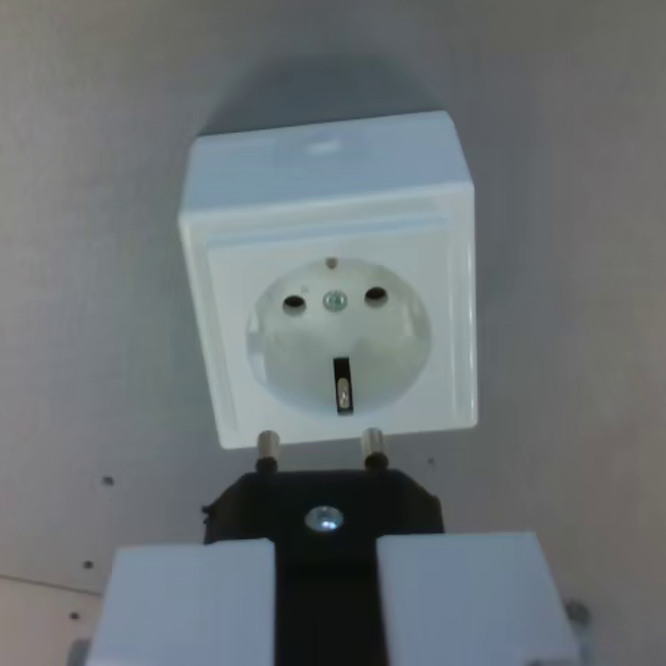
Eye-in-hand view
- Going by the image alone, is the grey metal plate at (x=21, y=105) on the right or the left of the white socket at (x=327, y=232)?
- Left
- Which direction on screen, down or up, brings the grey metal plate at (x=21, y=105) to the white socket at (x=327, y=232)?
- Down
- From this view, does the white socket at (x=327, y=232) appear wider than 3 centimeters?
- Yes
